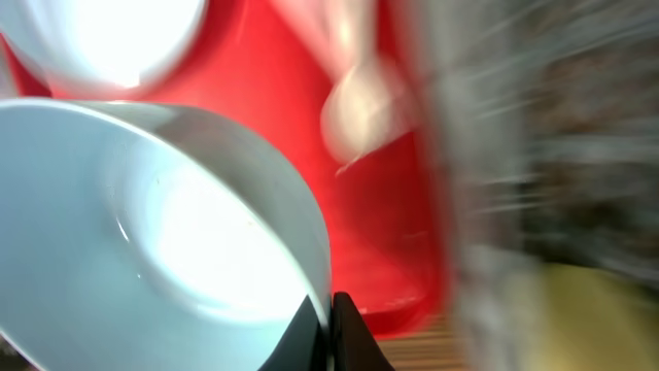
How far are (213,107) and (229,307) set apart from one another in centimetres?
15.2

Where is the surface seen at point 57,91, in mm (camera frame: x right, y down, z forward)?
(-212, -74, 261)

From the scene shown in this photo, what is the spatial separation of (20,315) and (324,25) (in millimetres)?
206

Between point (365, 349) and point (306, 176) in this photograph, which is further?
point (306, 176)

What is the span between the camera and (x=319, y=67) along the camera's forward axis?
0.224m

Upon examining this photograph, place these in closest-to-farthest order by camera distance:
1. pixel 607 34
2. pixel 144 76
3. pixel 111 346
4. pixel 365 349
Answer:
pixel 365 349
pixel 111 346
pixel 607 34
pixel 144 76

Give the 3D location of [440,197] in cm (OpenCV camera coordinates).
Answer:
(7.6, 0.8, 22.4)

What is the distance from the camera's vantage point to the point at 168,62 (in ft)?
0.785

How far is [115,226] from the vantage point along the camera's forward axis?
13.4 centimetres

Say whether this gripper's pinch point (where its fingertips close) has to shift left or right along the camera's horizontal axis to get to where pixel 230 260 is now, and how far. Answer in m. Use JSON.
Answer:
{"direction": "left", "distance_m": 0.039}

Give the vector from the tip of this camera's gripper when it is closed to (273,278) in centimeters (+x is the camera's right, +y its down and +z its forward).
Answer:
(-2.1, 0.3, 4.1)

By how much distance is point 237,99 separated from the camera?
0.238 meters

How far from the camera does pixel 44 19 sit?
24.3cm

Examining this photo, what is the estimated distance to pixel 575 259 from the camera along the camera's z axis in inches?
8.46

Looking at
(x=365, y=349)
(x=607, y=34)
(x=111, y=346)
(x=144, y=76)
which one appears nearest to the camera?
(x=365, y=349)

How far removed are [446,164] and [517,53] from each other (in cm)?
7.6

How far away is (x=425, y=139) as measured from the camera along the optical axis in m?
0.217

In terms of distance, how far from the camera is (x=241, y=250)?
135 mm

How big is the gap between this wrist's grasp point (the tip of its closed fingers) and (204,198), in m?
0.065

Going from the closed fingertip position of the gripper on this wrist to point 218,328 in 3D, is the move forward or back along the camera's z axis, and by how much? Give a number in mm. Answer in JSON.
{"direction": "forward", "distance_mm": 46}

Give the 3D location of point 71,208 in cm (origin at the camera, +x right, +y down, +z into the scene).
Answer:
(-9.1, 0.9, 11.9)

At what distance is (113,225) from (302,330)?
0.104 metres

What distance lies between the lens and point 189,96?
0.243 metres

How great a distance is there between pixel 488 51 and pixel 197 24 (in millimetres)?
192

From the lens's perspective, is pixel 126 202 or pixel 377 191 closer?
pixel 126 202

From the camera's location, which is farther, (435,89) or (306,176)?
(306,176)

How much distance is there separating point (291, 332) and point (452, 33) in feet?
0.649
